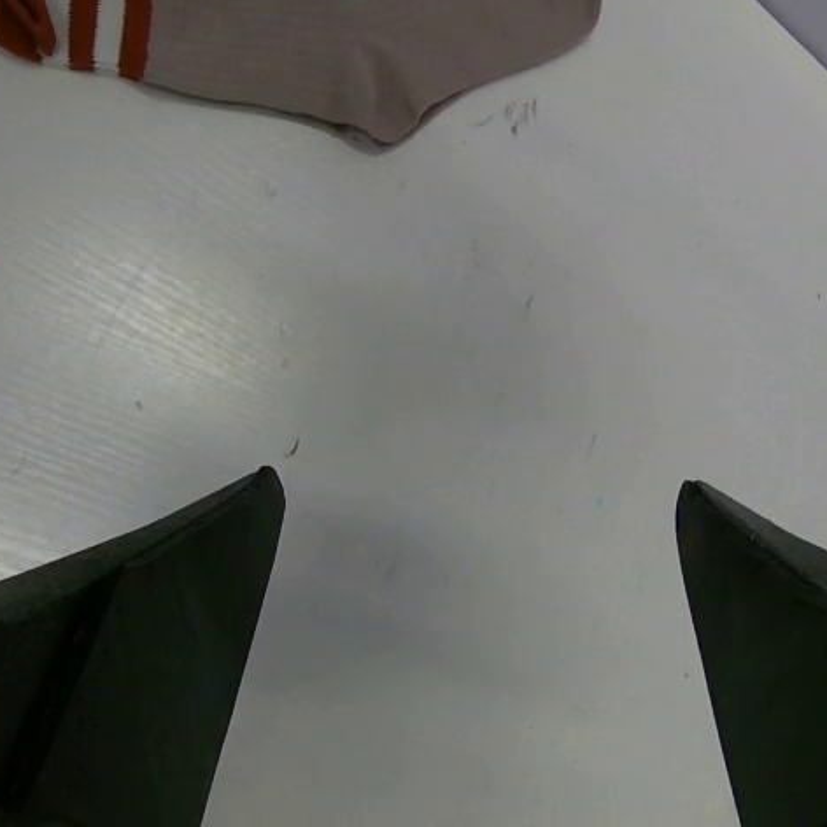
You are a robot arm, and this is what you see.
The lateral offset of the sock located at (361, 56) from the gripper fingertips is 2.6 inches left.
Measured along the approach axis, the fingertips are short of the sock located at (361, 56) by 10.2 inches.
